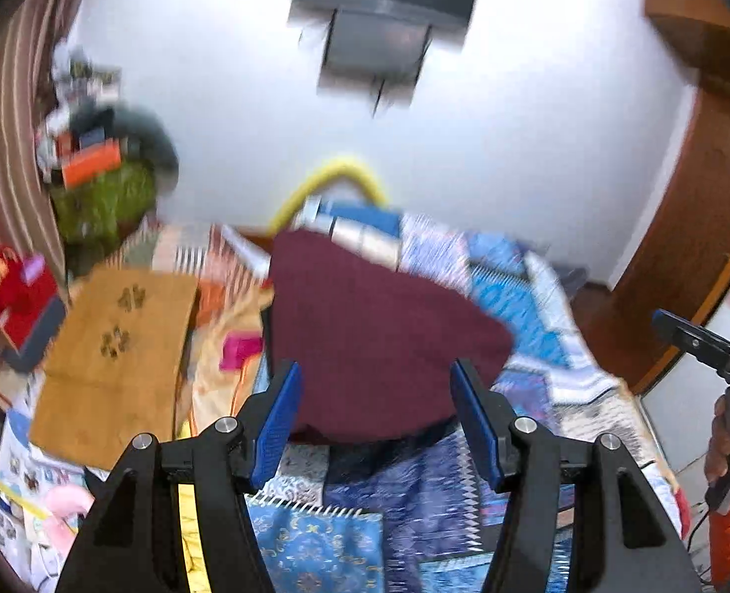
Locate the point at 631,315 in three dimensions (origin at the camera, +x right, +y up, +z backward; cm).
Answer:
(191.7, -15.2, -157.3)

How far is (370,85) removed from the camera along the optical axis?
1063 mm

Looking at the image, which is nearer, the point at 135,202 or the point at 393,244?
the point at 393,244

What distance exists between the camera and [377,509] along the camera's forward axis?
1.029 feet

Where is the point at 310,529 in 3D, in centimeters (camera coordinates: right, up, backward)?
(-6.6, -27.0, -27.4)

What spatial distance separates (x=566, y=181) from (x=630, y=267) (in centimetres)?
99.1

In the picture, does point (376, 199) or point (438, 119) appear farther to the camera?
point (376, 199)

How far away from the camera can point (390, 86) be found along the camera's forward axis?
1.067m

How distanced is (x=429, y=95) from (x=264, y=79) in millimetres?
719

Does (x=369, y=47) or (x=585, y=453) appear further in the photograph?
(x=369, y=47)

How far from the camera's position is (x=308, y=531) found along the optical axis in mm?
271

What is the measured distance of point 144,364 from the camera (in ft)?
1.510

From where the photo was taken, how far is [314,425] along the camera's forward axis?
0.229 metres

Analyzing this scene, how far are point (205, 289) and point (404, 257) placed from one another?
52.6 cm

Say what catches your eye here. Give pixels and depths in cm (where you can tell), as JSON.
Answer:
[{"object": "wooden door", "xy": [700, 247]}, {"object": "red soft toy", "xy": [15, 286]}, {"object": "maroon garment", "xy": [372, 341], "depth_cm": 30.9}, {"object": "tan laptop table", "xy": [114, 351]}]

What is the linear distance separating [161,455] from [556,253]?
210.4 centimetres

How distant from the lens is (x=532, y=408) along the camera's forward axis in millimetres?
437

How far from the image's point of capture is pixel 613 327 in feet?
5.234
